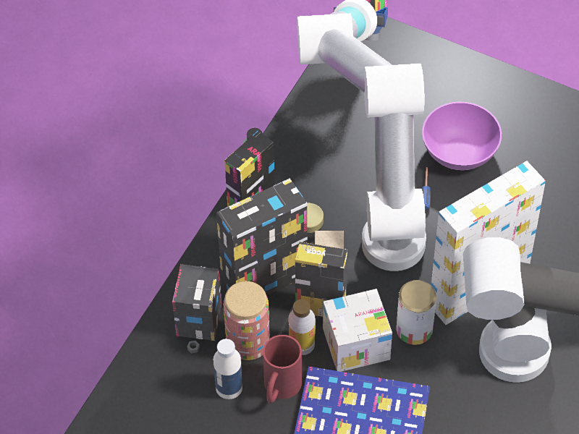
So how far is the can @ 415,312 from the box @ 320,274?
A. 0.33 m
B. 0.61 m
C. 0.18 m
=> C
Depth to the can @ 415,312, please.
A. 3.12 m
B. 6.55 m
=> A
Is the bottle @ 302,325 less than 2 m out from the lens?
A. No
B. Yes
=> A
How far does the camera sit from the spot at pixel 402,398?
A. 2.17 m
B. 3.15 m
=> B
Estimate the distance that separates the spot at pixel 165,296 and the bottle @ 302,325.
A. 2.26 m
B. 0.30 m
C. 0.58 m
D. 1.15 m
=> B
